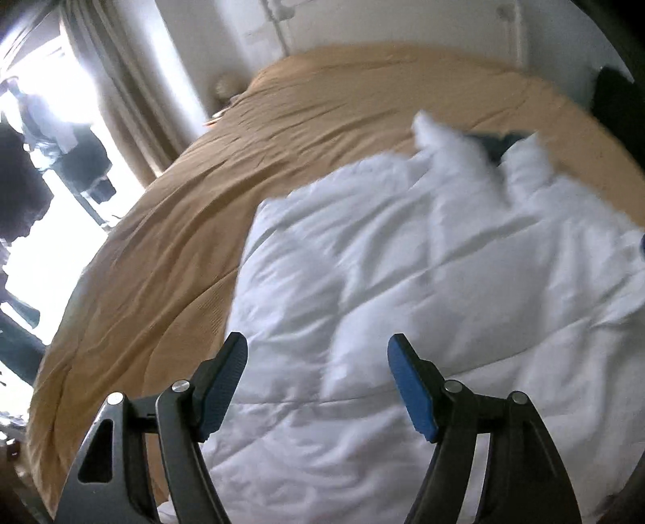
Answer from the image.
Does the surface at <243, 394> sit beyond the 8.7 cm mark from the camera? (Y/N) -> Y.
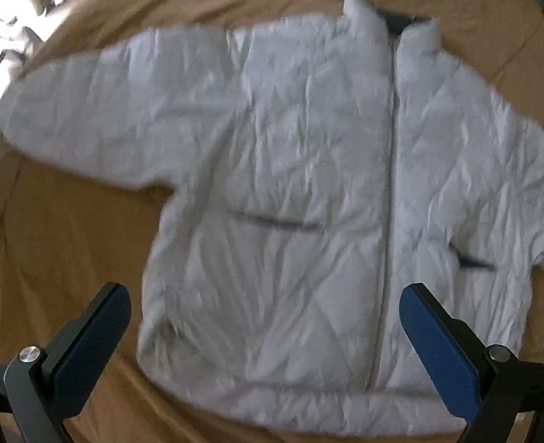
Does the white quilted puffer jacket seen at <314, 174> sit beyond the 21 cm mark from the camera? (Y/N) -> Y.
